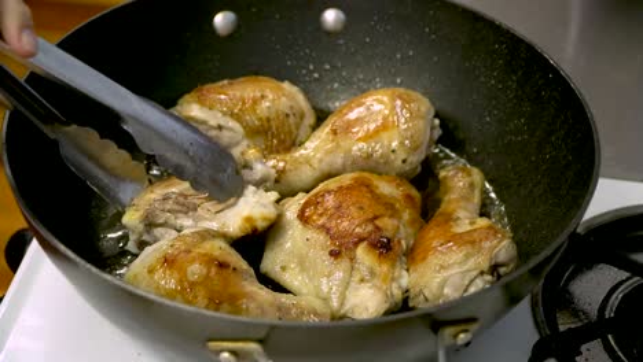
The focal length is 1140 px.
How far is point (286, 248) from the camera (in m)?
0.644
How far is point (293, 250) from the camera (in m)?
0.641
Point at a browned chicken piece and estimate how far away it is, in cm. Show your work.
Position in the image: (215, 280)
Endpoints: (139, 255), (329, 317)
Size in the image = sqrt((329 - 139)^2 + (317 - 255)^2) = 200 px
Physical size: about 10.5 cm
Distance = focal length * physical size / size in the image = 1140 * 10.5 / 200 = 59.9 cm
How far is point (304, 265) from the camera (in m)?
0.638
